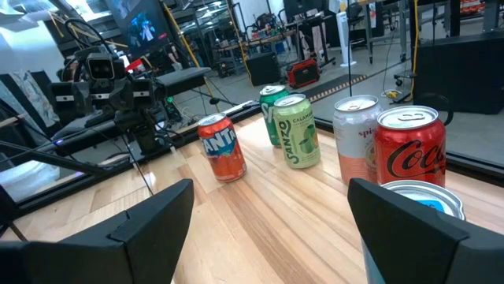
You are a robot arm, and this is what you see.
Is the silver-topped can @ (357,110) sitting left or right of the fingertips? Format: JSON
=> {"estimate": "right"}
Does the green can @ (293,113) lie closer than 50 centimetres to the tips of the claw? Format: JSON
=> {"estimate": true}
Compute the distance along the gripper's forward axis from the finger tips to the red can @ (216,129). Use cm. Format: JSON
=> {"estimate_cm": 32.7}
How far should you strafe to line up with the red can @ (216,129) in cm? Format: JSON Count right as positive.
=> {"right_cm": -7.0}
